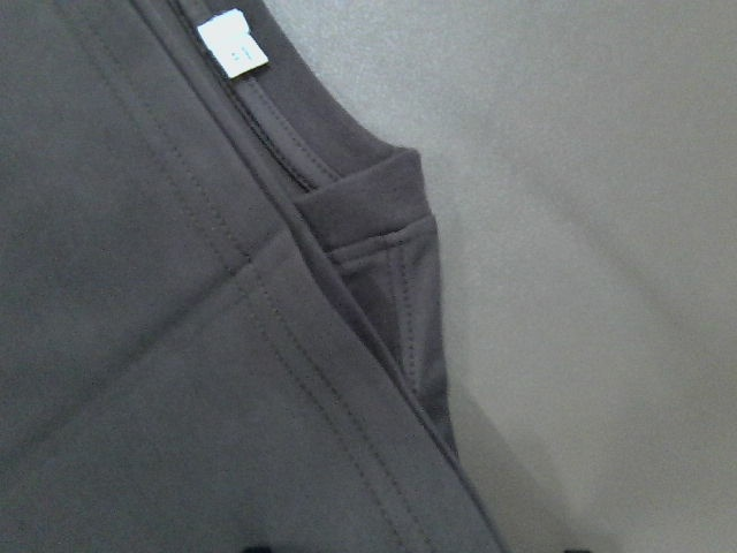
depth reading for the label located at (234, 44) - 0.149 m.
camera depth of pixel (381, 144) - 0.147 m.
depth to the shirt located at (138, 346) - 0.144 m.
